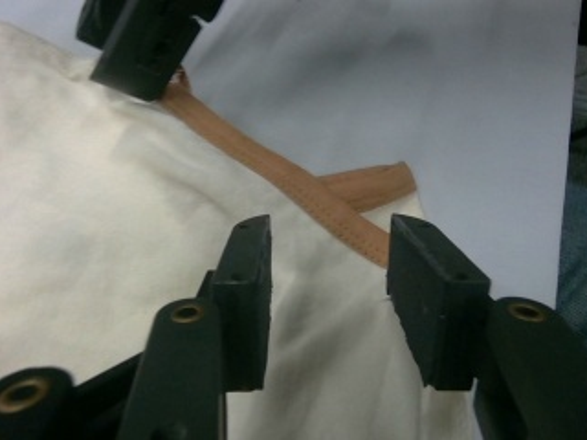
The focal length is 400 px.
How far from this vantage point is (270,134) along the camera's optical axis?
176 mm

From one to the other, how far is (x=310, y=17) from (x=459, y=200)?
0.13 m

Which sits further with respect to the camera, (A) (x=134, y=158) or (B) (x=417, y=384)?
(A) (x=134, y=158)

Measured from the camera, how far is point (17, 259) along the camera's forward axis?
131 millimetres

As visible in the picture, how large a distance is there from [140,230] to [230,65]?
4.09 inches

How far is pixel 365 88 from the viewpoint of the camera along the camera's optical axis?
19.0 cm

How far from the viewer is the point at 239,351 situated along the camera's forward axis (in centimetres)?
7.4

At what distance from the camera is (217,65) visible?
19.9 centimetres

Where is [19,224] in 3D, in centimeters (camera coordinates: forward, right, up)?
(13.9, -9.5, -0.2)

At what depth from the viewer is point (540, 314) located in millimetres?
66

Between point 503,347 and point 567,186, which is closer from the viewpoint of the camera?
point 503,347

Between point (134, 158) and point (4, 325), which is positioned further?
point (134, 158)

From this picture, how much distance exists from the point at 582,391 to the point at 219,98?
17.4 centimetres

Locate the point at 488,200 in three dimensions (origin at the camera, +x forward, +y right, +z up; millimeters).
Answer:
(158, 78, 8)

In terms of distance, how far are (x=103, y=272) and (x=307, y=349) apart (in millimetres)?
71

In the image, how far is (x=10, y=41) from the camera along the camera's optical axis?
0.566ft

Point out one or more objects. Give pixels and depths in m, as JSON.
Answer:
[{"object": "tan strap", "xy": [314, 189], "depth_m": 0.138}]

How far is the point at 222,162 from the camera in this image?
0.14 meters
